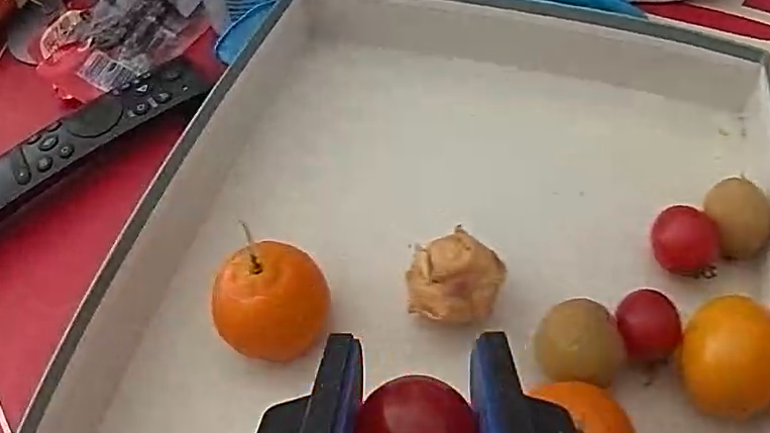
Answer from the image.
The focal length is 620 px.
Counting the mandarin at (x=269, y=300) and the remote, how many lie further left in the image than the remote: one or none?
none
If you pull the mandarin at (x=269, y=300) toward the centre of the photo, on which side of it are you, left or right?
right
In a coordinate system for this image where y increases upward, would the mandarin at (x=269, y=300) get a lower y value than the remote?
yes
To push the remote off the nearer of the photo's left and right edges, which side of it do I poke, left or right?
right
